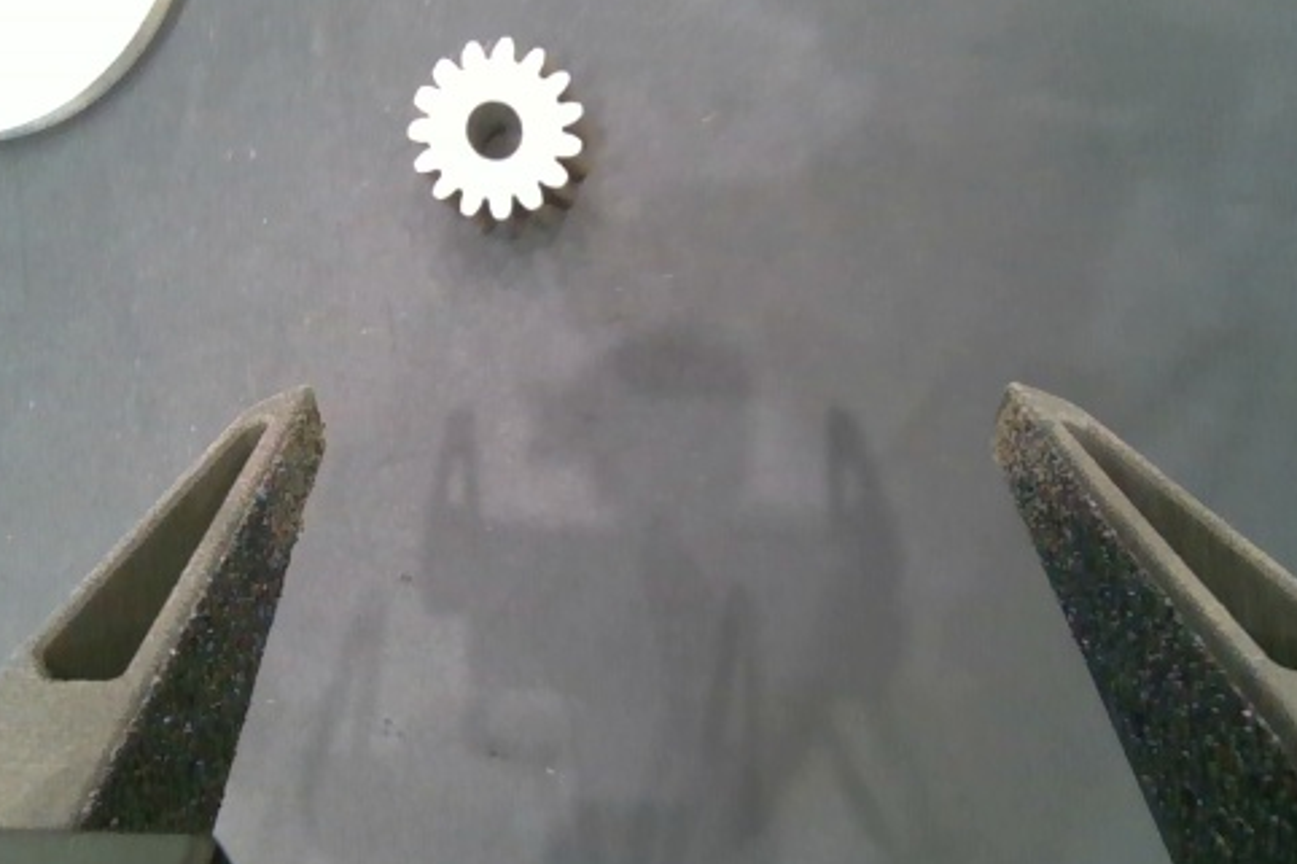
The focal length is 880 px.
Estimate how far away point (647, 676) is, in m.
0.250
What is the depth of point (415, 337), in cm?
24.5
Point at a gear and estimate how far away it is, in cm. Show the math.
Pixel: (496, 119)
Opposite edges: (413, 122), (571, 134)
Size in pixels = √((571 − 413)² + (134 − 122)²) = 158 px
True size ≈ 3.9 cm
Distance from the camera = focal length × true size / size in pixels = 880 × 3.9 / 158 = 21.7 cm
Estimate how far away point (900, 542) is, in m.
0.240
